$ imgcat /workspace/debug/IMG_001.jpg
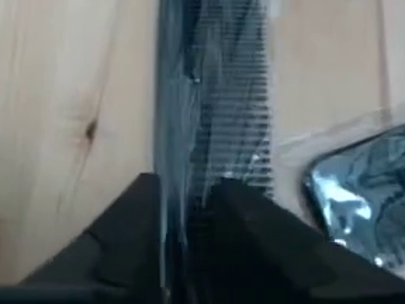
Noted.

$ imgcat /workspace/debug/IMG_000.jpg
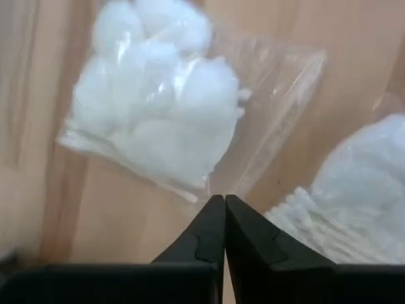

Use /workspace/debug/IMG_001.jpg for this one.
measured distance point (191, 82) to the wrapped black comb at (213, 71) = 0.5 cm
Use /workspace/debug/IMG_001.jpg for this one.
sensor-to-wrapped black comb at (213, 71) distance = 9.0 cm
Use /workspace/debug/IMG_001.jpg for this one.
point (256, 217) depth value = 8.3 cm
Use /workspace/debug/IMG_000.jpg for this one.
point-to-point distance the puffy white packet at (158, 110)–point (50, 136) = 7.5 cm
